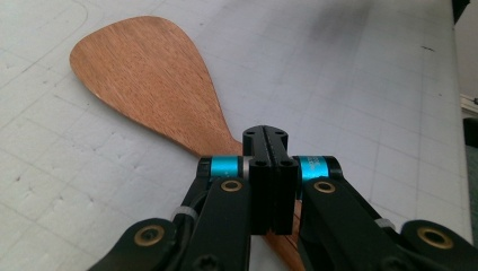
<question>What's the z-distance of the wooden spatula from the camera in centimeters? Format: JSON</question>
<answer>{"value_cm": 15.7}</answer>
